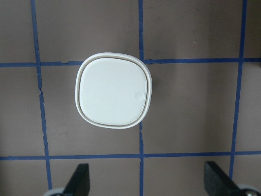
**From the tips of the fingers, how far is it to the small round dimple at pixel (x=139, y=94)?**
About 17.1 cm.

